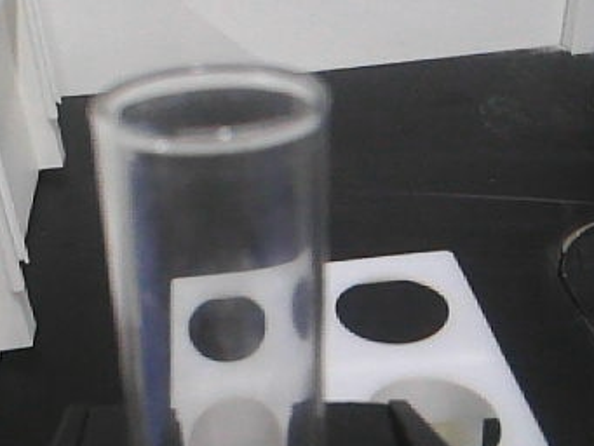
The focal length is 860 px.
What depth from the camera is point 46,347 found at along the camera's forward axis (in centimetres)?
31.2

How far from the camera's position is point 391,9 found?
0.504 metres

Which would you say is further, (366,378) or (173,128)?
(366,378)

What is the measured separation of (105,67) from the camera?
0.502 metres

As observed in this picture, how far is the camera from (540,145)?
16.71 inches

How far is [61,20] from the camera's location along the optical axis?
0.484 m

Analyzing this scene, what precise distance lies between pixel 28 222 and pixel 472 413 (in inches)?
9.63

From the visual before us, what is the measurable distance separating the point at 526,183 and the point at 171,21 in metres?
0.223

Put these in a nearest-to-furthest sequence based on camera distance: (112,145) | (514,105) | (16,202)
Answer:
(112,145) → (16,202) → (514,105)

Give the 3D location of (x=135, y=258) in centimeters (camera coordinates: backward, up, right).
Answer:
(-7.7, -0.3, -1.5)

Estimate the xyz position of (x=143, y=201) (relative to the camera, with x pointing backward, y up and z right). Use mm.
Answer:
(-74, 2, -13)

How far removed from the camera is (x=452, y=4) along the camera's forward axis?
506 mm

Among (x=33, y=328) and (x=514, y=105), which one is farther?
(x=514, y=105)

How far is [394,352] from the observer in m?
0.299

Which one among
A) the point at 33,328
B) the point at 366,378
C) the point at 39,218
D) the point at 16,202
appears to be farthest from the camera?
the point at 39,218

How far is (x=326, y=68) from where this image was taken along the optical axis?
0.518 metres

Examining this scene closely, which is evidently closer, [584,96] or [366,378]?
[366,378]

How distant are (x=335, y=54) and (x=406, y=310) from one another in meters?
0.234

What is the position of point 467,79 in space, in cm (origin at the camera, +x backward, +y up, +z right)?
(-49.2, 8.1, 9.5)

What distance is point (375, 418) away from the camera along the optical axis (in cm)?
10.1

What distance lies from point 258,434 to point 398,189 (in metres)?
0.319

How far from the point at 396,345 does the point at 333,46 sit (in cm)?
25.5

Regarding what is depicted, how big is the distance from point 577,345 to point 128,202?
0.262m
